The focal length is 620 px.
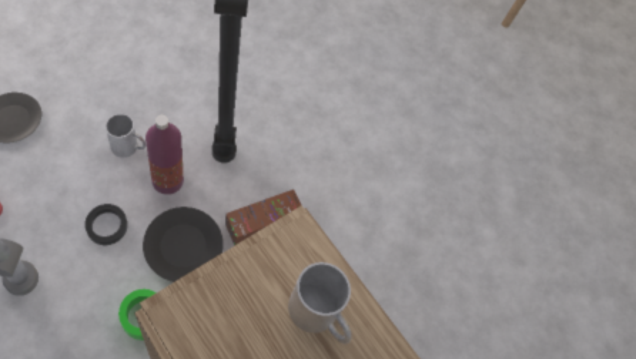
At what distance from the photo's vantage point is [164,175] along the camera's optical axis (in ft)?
5.094

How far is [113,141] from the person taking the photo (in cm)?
160.6

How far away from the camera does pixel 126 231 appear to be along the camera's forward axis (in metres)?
1.582

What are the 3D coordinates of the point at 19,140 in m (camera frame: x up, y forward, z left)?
(0.107, 1.629, 0.833)

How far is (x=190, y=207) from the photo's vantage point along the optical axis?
5.339 feet

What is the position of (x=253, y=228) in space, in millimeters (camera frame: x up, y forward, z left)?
(-125, 1574, 169)

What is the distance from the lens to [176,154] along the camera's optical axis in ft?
4.867

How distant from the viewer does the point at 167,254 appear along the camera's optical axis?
1.573 m

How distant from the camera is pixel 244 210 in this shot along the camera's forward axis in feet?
5.226

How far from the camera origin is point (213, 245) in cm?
159.8

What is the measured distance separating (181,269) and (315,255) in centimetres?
66.6

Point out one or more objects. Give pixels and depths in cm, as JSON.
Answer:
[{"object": "plate", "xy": [10, 117], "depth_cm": 166.9}, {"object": "mug", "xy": [321, 297], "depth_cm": 96.5}]
